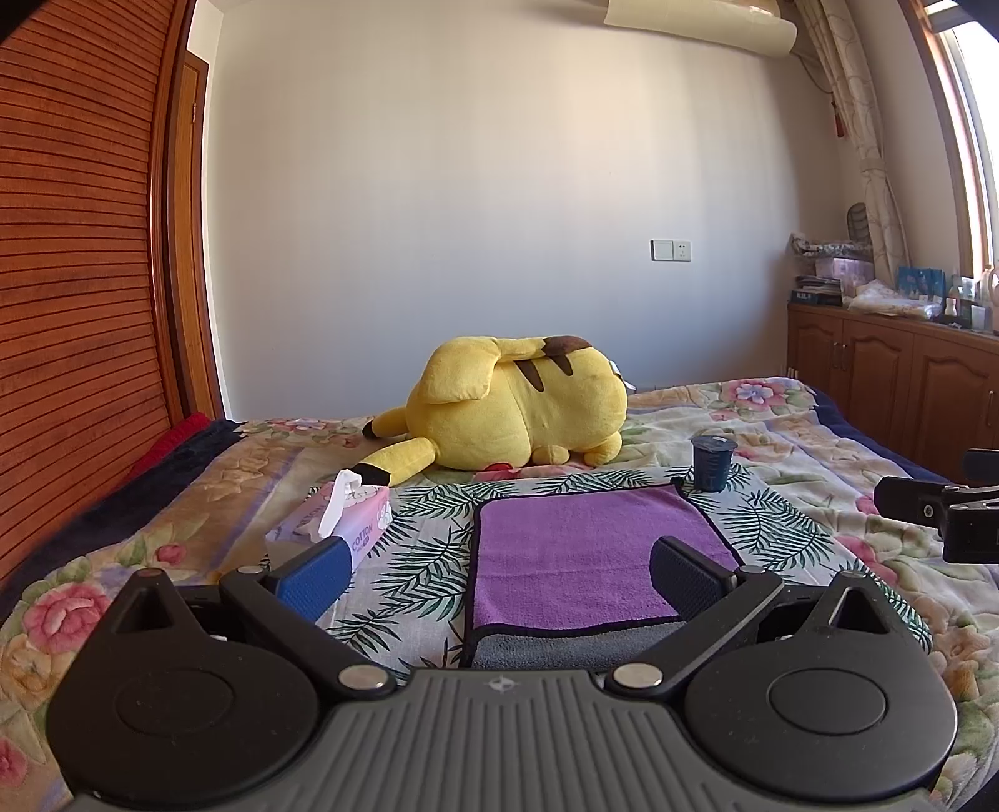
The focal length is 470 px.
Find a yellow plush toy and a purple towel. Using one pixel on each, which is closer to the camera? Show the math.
Yellow plush toy: pixel (487, 401), depth ≈ 75.5 cm
Purple towel: pixel (553, 562), depth ≈ 47.0 cm
Depths: 47.0 < 75.5
Closer to the camera: purple towel
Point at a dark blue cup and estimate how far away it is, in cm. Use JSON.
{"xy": [712, 452], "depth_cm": 59.0}
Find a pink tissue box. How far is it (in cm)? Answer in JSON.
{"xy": [344, 508], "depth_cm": 49.7}
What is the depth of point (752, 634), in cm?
7.3
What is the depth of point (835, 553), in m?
0.42
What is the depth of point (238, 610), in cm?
7.7
